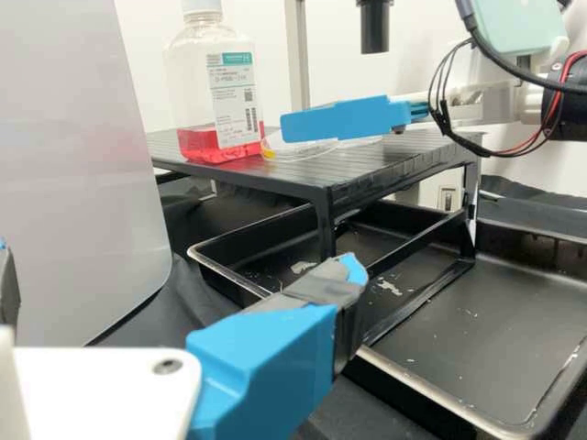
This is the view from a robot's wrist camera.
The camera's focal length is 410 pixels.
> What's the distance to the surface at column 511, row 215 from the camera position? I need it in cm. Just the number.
63.4
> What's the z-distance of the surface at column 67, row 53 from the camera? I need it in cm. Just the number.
35.3
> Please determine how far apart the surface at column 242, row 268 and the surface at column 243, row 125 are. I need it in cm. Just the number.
20.3
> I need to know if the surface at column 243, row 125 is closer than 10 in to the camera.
no
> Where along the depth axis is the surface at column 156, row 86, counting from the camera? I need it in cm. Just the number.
116.8
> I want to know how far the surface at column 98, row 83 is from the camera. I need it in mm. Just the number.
385
